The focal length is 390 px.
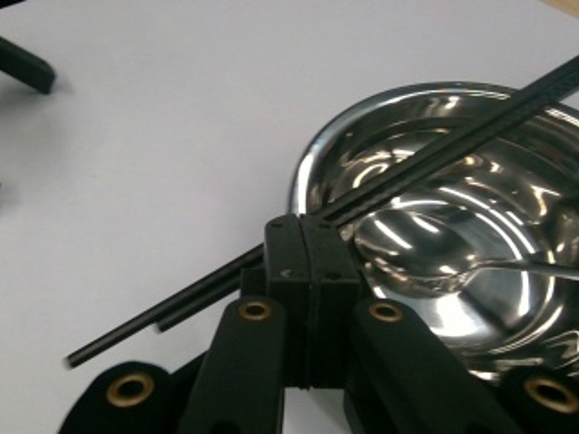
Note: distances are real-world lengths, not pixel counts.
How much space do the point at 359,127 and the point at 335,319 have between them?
0.388 ft

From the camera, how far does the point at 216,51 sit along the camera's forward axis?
0.287 m

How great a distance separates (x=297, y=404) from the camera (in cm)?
16.0

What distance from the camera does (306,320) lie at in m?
0.078

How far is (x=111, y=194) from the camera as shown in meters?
0.219

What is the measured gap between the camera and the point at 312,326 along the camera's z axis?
0.253ft

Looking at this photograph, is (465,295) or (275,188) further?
(275,188)

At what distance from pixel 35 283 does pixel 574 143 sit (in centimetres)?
25.5

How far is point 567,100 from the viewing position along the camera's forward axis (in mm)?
248

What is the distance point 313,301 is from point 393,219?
118 millimetres

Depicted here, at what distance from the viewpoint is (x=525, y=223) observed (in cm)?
18.2

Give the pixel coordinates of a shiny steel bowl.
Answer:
(473,217)

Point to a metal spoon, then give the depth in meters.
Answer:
(556, 272), 0.157 meters

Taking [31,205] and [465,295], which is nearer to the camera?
[465,295]

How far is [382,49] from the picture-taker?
28.0cm

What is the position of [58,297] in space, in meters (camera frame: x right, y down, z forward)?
(-0.114, 0.040, 0.186)

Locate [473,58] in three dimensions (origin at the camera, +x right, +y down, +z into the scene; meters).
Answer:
(0.122, -0.106, 0.272)

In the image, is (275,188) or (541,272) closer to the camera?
(541,272)

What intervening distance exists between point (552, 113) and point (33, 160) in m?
0.279
